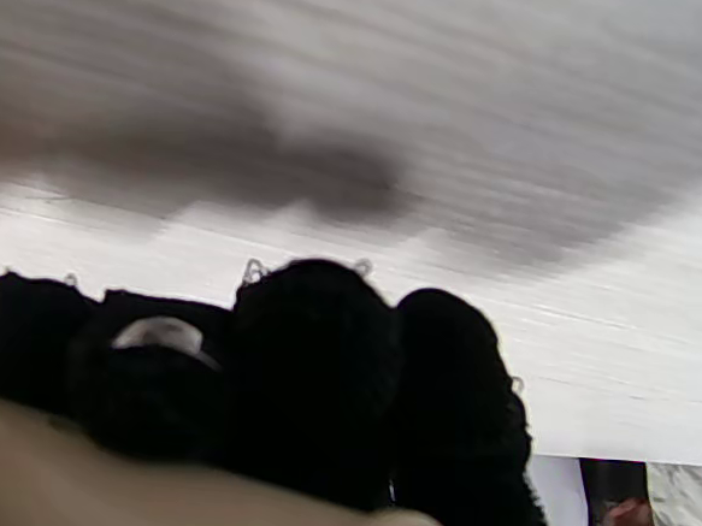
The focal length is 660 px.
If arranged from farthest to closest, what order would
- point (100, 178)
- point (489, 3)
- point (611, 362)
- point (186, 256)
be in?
point (611, 362) → point (186, 256) → point (100, 178) → point (489, 3)

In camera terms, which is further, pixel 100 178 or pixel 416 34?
pixel 100 178

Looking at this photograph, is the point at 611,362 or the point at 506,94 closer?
the point at 506,94

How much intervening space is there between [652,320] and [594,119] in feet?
0.28

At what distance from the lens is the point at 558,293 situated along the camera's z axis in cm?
14.1

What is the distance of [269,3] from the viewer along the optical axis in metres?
0.06

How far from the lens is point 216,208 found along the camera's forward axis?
11.1 centimetres

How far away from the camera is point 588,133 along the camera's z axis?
0.269ft

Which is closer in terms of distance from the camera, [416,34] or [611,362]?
[416,34]

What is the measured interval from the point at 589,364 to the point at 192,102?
0.16m

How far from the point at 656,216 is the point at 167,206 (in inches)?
2.90

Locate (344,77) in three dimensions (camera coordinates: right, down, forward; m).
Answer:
(-0.001, -0.020, 0.073)

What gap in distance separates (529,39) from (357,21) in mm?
16

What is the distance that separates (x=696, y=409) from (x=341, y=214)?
0.628 ft

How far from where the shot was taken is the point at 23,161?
9.6 centimetres

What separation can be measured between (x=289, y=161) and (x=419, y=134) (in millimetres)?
19

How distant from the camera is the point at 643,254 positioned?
11.7 cm

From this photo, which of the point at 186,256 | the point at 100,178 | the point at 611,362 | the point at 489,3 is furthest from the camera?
the point at 611,362

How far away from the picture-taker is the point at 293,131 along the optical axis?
8.5 cm

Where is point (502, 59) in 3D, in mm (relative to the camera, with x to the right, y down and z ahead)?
(14, -20, 69)

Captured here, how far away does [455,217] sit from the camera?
0.354ft

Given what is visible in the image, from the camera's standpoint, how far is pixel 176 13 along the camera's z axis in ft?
0.21

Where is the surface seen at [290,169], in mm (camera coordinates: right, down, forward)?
(-9, -13, 95)
